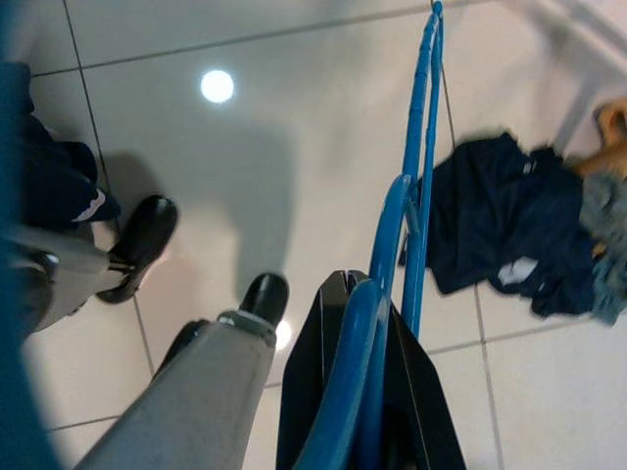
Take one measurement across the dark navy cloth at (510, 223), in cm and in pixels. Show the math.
True size ≈ 26.4 cm
Edges: (510, 135), (510, 293)
Apparent size = 293 - 135 = 158 px
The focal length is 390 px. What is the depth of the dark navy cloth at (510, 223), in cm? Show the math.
Depth = focal length × true size / apparent size = 390 × 26.4 / 158 = 65.2 cm
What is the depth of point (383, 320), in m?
0.08
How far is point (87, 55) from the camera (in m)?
0.65
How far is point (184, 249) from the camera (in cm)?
67.6
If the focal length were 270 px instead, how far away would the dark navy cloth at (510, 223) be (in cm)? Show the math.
Depth = focal length × true size / apparent size = 270 × 26.4 / 158 = 45.1 cm
